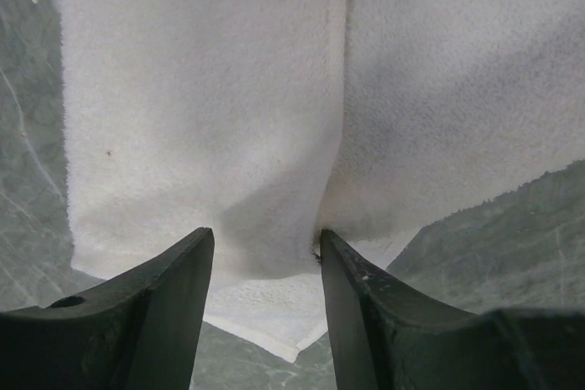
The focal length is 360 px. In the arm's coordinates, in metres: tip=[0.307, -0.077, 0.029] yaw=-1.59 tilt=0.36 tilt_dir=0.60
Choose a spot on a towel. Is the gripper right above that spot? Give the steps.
Towel: pixel (204, 114)
Where the gripper would land: (274, 213)
Offset right in the picture ≈ -0.029 m
Offset up in the picture ≈ 0.042 m
Picture right, in the arm's axes = (cos(yaw), sin(yaw)) = (cos(-1.59), sin(-1.59)) = (-0.019, -1.000)
Picture up, in the arm's axes = (-sin(yaw), cos(yaw)) = (1.000, -0.019)
Move = offset right × picture right + offset up × picture up = -0.029 × (-0.019, -1.000) + 0.042 × (1.000, -0.019) = (0.043, 0.028) m
Goal = tip + move = (0.307, -0.077) + (0.043, 0.028) = (0.350, -0.049) m
Distance to move = √(0.043² + 0.028²) = 0.051 m
Lined up (within 0.02 m)? 0.051 ≥ 0.02, so no
